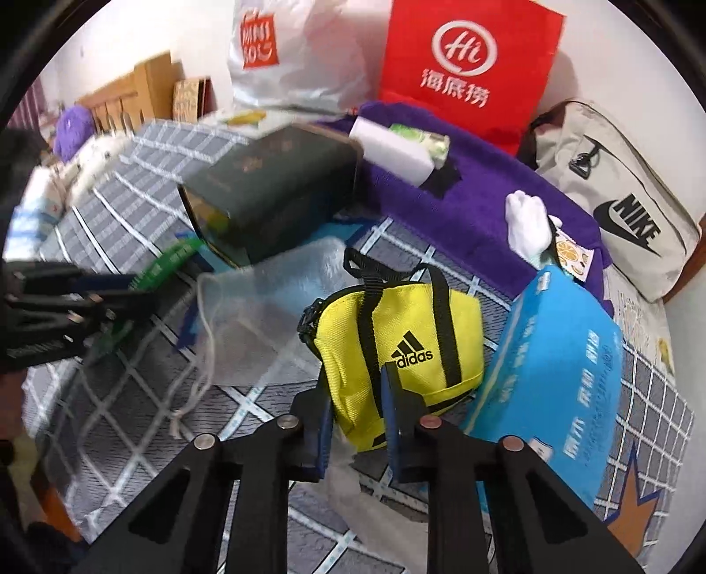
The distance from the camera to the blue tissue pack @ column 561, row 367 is 11 cm.
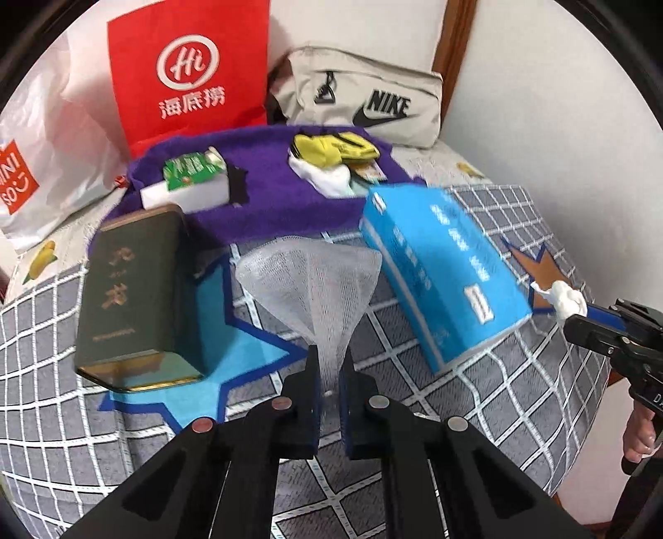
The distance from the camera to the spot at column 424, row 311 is 17 cm.
